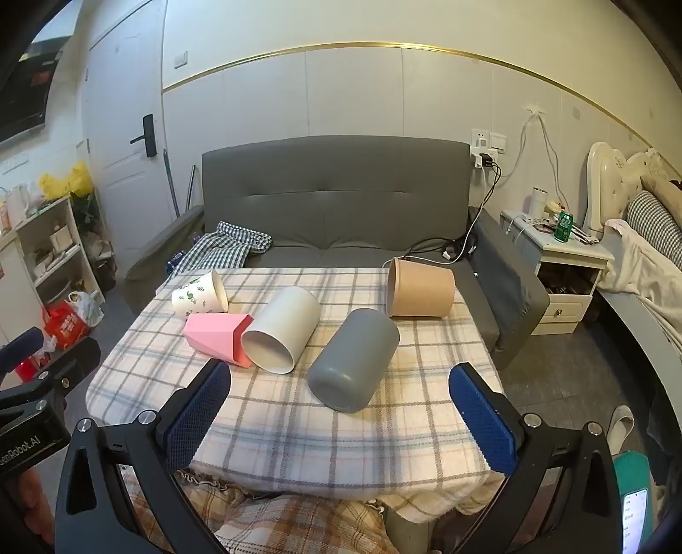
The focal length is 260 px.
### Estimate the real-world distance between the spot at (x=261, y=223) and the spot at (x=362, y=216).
Roughly 16.8 inches in a straight line.

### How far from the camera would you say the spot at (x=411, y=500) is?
Around 8.2 inches.

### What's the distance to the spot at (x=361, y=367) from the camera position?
It's 9.4 inches away.

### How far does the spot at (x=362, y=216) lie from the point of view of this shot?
Around 39.7 inches.

